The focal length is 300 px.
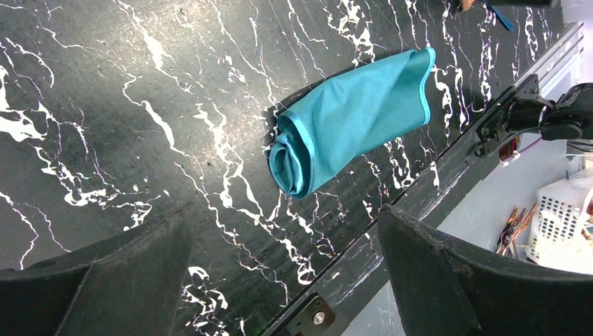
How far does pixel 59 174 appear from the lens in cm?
25.5

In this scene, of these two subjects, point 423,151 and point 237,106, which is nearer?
point 237,106

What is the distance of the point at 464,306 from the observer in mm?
75

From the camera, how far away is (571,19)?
2.092 feet

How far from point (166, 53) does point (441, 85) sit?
404mm

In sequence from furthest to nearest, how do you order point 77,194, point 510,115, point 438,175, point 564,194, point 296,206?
point 564,194
point 510,115
point 438,175
point 296,206
point 77,194

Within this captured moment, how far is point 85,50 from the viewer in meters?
0.245

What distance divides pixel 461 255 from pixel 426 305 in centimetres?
2.4

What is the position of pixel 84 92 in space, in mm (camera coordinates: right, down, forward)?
(-173, -66, 251)

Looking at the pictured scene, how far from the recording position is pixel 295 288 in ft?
1.374

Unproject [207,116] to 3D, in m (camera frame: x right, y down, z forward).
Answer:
(-0.085, -0.055, 0.306)

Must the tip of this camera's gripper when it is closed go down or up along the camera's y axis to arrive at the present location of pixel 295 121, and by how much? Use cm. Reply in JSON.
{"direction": "up", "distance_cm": 6.9}

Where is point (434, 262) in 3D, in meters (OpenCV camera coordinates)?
(0.043, 0.028, 0.090)

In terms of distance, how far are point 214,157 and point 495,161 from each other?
22.69 inches

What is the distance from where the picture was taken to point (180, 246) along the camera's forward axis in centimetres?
12.5

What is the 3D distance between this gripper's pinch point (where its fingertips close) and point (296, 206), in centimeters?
23.9

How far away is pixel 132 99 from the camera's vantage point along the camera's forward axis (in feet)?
0.884

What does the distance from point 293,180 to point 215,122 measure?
0.107 m

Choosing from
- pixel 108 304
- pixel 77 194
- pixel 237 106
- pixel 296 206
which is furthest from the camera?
pixel 296 206

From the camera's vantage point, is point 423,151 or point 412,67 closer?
point 412,67

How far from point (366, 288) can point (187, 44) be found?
43.5cm

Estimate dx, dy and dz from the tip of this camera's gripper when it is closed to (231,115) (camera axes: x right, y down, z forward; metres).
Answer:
(-0.061, -0.076, 0.169)

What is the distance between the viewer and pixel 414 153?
0.478 m

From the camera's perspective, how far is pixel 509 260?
0.263ft

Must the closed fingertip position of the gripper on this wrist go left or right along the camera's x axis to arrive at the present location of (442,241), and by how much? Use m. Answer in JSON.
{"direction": "right", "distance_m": 0.050}

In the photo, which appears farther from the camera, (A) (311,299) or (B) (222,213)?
(A) (311,299)

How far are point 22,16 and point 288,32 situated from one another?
0.226m
